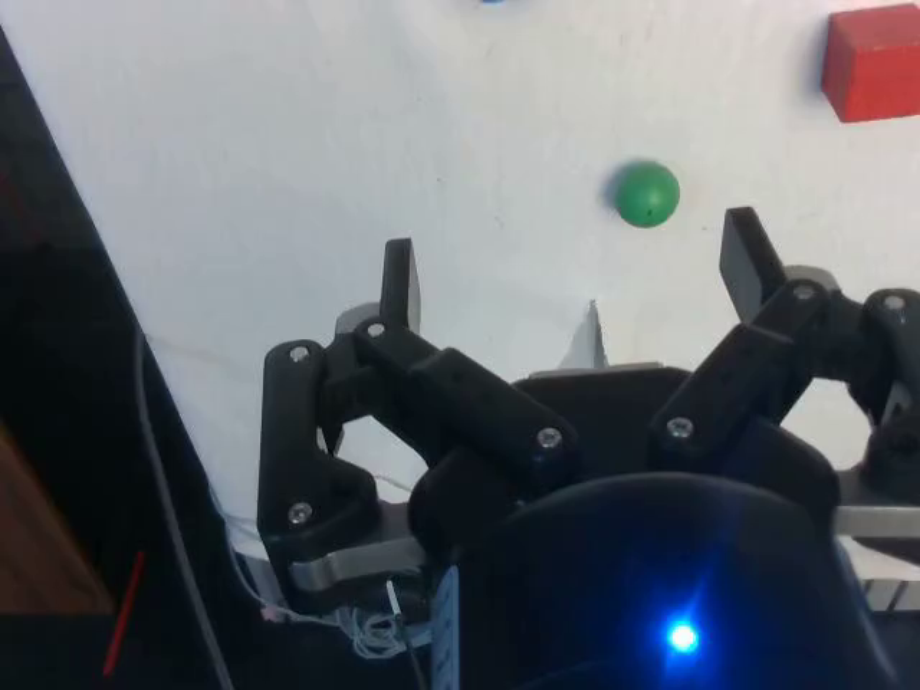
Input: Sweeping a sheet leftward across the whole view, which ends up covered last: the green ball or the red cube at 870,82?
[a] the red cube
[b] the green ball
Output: [b] the green ball
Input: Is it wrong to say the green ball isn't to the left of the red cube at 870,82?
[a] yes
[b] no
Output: [a] yes
